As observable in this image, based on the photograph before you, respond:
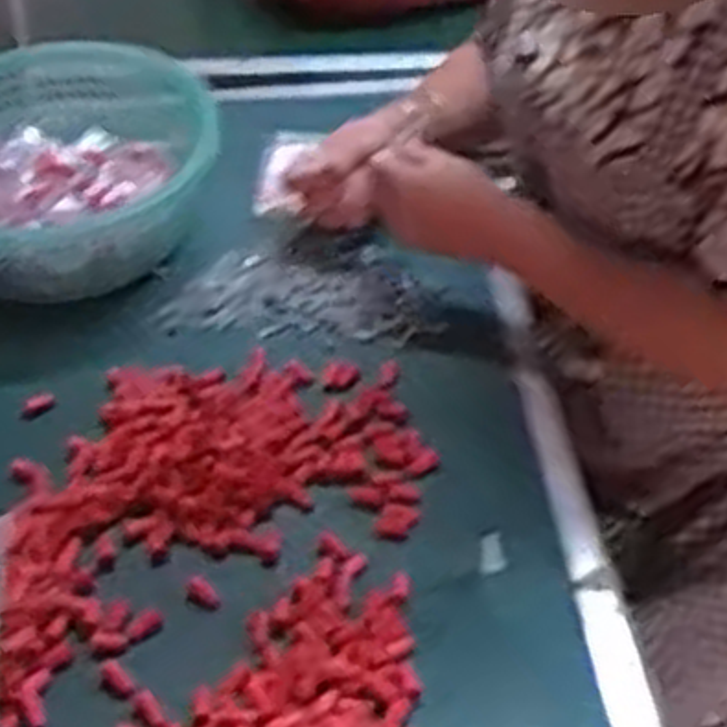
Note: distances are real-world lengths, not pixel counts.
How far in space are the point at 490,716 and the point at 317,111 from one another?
2.294 ft

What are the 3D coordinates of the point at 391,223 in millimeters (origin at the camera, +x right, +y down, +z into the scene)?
(22, -114, 1136)

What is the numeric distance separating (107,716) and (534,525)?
0.306 m

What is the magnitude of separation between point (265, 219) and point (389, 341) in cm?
19.4

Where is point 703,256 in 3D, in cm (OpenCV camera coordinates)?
(23.5, -7.5, 99.3)

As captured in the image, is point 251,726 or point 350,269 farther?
point 350,269

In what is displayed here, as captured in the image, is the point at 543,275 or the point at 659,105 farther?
the point at 543,275

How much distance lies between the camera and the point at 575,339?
1.122 metres

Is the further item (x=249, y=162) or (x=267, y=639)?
(x=249, y=162)

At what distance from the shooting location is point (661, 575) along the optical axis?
112.4cm

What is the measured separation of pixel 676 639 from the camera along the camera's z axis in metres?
1.126

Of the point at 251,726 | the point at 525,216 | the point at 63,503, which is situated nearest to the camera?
the point at 251,726

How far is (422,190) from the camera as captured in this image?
3.661ft

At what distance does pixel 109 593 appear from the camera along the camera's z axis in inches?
35.94

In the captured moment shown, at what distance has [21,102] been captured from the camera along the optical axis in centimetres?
121.9

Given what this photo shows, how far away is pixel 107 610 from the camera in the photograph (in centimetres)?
89.8

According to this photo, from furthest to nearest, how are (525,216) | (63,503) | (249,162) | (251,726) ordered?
1. (249,162)
2. (525,216)
3. (63,503)
4. (251,726)

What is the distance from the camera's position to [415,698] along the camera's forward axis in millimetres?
862

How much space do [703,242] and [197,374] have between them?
37.3cm

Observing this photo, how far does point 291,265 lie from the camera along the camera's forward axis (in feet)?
3.774

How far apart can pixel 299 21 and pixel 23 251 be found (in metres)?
0.575

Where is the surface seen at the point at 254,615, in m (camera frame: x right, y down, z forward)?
(-0.069, 0.159, 0.899)

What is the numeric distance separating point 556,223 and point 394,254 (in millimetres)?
133
